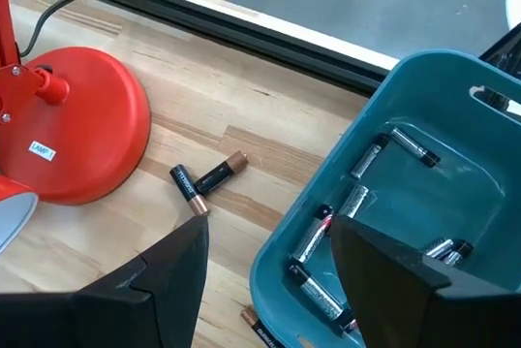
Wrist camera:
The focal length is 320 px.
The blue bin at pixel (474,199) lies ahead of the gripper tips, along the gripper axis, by 5.3 inches.
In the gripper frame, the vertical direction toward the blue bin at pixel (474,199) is down.
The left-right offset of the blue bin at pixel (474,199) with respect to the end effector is 7.0 inches right.
